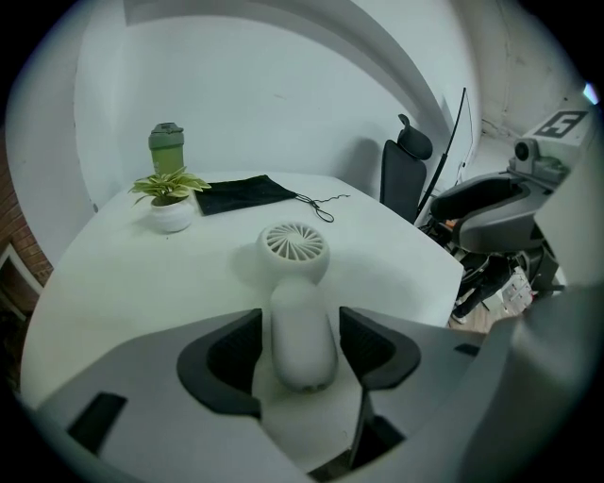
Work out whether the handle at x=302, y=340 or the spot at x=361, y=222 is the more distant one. the spot at x=361, y=222
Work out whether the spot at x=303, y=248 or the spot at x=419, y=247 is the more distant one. the spot at x=419, y=247
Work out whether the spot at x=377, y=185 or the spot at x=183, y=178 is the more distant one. the spot at x=377, y=185
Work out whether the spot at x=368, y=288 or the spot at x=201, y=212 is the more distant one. the spot at x=201, y=212
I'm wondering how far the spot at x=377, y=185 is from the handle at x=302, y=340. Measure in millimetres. ~1129 millimetres
